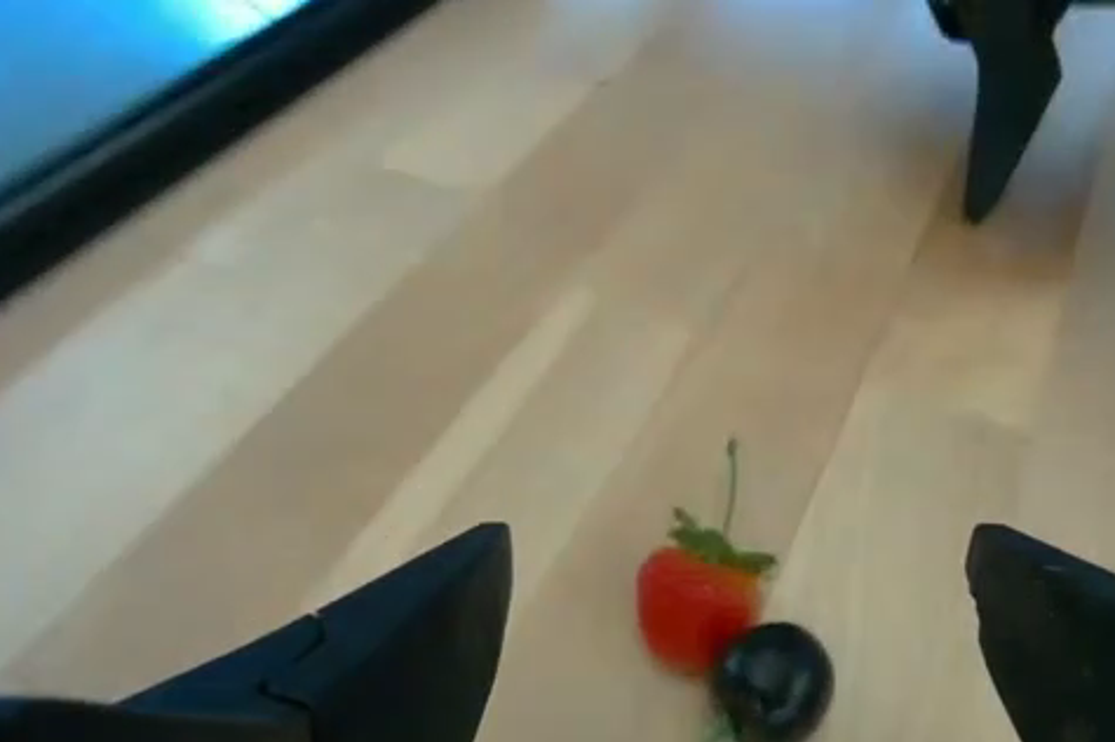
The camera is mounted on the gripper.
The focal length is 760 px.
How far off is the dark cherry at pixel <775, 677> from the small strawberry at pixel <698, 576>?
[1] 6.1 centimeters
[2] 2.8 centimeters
2
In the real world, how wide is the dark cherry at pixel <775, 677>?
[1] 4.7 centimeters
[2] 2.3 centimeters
2
